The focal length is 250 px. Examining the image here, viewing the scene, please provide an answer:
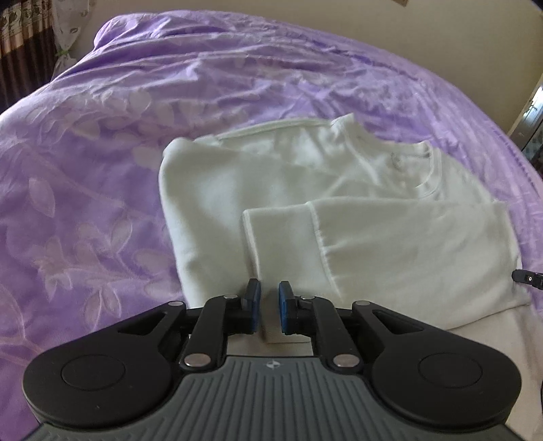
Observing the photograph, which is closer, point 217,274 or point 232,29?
point 217,274

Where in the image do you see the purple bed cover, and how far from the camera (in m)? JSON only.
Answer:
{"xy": [102, 153], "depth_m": 0.187}

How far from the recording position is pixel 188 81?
264mm

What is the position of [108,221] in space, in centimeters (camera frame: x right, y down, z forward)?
(-12.6, -0.5, 16.8)

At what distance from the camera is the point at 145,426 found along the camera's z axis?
35 mm

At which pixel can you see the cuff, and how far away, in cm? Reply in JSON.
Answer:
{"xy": [275, 231], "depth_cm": 18.0}

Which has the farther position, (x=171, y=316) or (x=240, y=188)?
(x=240, y=188)

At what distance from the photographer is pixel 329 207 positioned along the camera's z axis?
0.662 feet

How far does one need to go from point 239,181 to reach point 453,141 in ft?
1.57

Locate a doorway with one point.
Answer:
(533, 129)

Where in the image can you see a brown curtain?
[20,51]

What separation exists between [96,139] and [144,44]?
0.882ft

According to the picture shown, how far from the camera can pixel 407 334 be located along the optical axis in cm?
6.5

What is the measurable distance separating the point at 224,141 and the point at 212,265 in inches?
5.29

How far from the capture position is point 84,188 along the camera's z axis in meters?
0.17

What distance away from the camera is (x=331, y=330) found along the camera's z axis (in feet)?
0.25

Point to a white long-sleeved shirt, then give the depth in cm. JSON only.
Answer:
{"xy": [210, 190], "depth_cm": 19.6}

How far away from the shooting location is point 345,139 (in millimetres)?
292

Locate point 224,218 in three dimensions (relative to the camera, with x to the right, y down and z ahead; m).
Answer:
(-0.035, -0.007, 0.187)

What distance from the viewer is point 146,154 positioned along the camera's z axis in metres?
0.21

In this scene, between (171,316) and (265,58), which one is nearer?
(171,316)

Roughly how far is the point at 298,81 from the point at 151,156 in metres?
0.29
